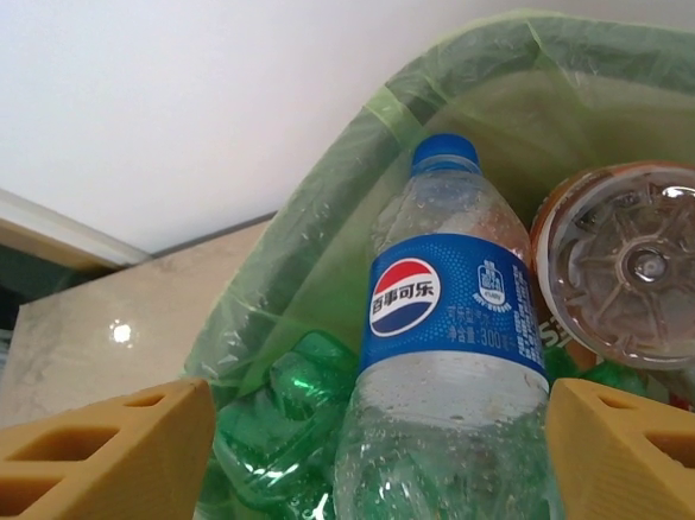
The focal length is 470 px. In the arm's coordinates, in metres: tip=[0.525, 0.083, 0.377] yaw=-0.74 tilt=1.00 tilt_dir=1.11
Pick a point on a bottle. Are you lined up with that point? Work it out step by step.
Bottle: pixel (442, 437)
Where the gripper would land if lowered vertically: (423, 414)
Offset right in the picture: about 0.005 m
Offset up in the picture: about -0.005 m
Picture right, in the arm's axes = (cos(yaw), sin(yaw)) = (cos(-0.74), sin(-0.74)) = (0.738, -0.674)
Picture up, in the arm's axes = (-sin(yaw), cos(yaw)) = (0.674, 0.738)
Move = offset right * picture right + offset up * picture up = 0.005 * (0.738, -0.674) + (-0.005) * (0.674, 0.738) = (0.000, -0.007) m
Target = tip + move = (0.525, 0.083) + (0.000, -0.007) = (0.525, 0.076) m
Distance to move = sqrt(0.000^2 + (-0.007)^2) = 0.007 m
Lined up (within 0.02 m)? 0.007 < 0.02, so yes
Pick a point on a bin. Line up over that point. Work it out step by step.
Bin: pixel (555, 95)
Where the gripper would land if lowered vertically: (423, 414)
Offset right in the picture: about 0.048 m
Offset up in the picture: about 0.129 m
Picture right, in the arm's axes = (cos(yaw), sin(yaw)) = (cos(-0.74), sin(-0.74)) = (0.738, -0.674)
Picture up, in the arm's axes = (-sin(yaw), cos(yaw)) = (0.674, 0.738)
Move = offset right * picture right + offset up * picture up = 0.048 * (0.738, -0.674) + 0.129 * (0.674, 0.738) = (0.122, 0.063) m
Target = tip + move = (0.525, 0.083) + (0.122, 0.063) = (0.647, 0.146) m
Distance to move = sqrt(0.122^2 + 0.063^2) = 0.137 m
Lined up before the move (within 0.02 m)? 0.137 >= 0.02, so no
